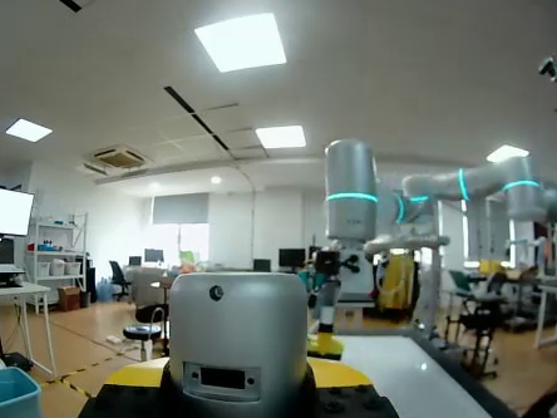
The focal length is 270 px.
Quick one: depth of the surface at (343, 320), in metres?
The camera is 2.82 m from the surface at (343, 320).
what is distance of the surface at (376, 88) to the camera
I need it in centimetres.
Roughly 238 cm.
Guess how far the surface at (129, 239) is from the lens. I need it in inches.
The depth is 213 in.
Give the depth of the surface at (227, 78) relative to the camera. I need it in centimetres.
I'd say 229 cm.
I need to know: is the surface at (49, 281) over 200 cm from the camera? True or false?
true
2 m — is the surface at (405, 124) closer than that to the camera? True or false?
false
